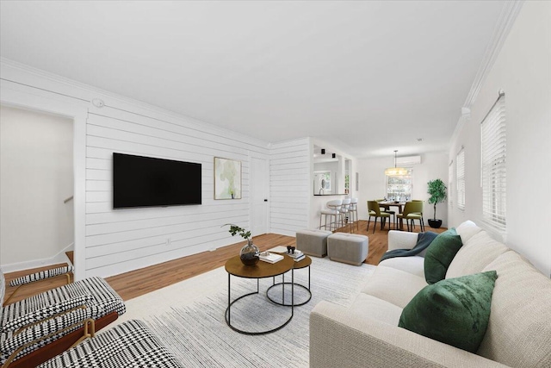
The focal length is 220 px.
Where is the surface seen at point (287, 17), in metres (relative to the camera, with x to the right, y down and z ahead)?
(0.10, -1.35, 1.76)

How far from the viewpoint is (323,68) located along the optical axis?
2469mm

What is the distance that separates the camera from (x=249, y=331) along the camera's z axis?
1929mm

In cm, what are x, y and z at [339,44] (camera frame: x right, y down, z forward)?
(61, -133, 207)

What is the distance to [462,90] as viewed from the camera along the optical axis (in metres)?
2.96

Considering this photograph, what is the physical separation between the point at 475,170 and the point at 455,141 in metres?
2.71

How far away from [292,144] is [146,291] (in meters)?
4.46

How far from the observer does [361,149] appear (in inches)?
282

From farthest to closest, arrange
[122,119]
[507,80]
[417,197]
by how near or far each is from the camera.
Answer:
[417,197], [122,119], [507,80]

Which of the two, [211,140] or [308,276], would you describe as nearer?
[308,276]

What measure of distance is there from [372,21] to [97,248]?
4160 mm

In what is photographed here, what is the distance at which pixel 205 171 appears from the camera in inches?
177

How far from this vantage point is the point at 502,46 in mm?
1960

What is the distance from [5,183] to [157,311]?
11.3 feet

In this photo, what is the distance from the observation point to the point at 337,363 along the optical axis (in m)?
1.00

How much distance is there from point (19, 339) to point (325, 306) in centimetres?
174

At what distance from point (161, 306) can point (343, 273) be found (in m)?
2.39

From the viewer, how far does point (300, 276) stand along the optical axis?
3102 millimetres

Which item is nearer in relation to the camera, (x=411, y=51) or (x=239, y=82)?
(x=411, y=51)

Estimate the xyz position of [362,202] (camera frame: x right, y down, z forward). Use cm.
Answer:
(369, 80, 912)

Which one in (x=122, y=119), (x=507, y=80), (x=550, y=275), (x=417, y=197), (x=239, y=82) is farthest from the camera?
(x=417, y=197)

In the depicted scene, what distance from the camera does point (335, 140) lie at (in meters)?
5.92

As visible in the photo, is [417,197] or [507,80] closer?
[507,80]
